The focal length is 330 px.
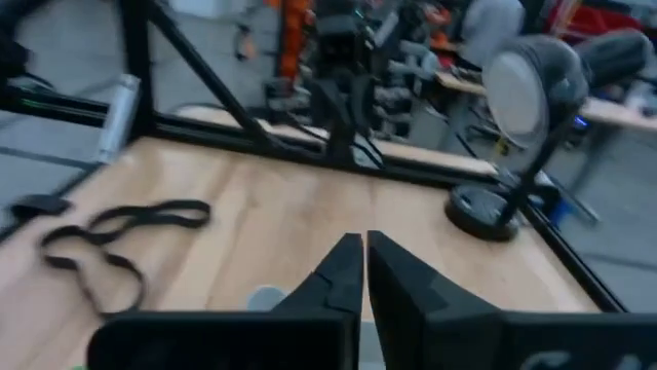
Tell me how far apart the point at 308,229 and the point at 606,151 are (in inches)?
112.73

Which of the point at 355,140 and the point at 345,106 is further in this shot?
the point at 355,140

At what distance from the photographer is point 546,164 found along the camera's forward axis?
0.502 m

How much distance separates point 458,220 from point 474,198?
64 millimetres

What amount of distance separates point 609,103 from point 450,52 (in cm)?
156.6

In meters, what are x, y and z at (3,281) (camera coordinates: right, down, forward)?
(-0.310, 0.089, 0.314)

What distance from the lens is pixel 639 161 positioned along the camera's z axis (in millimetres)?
3956

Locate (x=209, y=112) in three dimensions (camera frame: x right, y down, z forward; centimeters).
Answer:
(-25.5, -15.7, 70.4)

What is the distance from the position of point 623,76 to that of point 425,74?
1811mm

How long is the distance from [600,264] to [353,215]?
2.270m

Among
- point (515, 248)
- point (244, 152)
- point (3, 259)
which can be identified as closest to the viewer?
point (3, 259)

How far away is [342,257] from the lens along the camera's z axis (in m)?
0.083

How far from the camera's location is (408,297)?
6.3 cm

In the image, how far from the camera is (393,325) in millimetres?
74

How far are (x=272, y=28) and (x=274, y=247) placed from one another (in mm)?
2334

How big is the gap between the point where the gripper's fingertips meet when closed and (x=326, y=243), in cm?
34.7

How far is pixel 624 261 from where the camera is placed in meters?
2.113

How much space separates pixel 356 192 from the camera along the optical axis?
57.4 centimetres

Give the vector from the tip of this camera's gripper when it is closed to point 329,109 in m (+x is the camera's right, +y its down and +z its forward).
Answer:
(-0.012, -0.104, 0.261)

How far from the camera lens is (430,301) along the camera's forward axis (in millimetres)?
61

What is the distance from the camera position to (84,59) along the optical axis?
2.757m

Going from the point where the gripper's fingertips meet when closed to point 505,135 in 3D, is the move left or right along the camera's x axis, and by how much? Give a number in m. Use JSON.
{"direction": "right", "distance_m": 0.210}

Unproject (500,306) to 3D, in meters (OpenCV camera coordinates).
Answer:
(0.213, 0.150, 0.413)

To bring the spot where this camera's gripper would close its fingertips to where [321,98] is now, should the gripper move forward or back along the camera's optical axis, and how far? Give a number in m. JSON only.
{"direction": "forward", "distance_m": 0.267}

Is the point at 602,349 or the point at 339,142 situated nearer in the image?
the point at 602,349

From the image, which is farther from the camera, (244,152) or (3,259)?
(244,152)

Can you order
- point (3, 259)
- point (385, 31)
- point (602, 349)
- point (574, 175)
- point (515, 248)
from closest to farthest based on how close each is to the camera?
point (602, 349) → point (3, 259) → point (515, 248) → point (385, 31) → point (574, 175)
